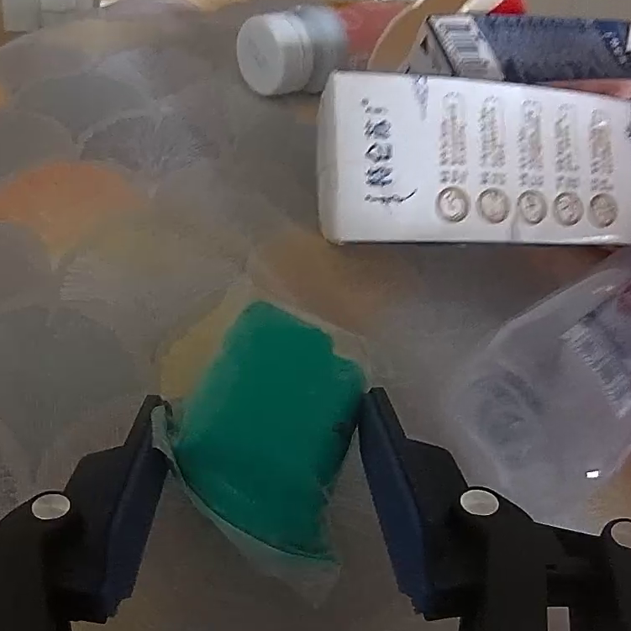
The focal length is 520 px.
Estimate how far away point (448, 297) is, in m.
0.185
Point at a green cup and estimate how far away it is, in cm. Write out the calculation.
Location: (268, 428)
Endpoints: (181, 409), (348, 444)
Size in the image = √((348 - 181)² + (444 - 409)²) = 171 px
Real size ≈ 3.8 cm
Distance = focal length × real size / size in the image = 520 × 3.8 / 171 = 11.6 cm
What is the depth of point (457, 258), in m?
0.200
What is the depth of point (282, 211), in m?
0.198
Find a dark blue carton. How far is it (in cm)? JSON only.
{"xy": [536, 45], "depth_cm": 18.8}
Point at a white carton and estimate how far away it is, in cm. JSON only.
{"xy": [486, 160], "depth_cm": 15.7}
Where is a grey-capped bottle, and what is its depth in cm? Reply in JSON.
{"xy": [292, 50], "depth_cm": 22.3}
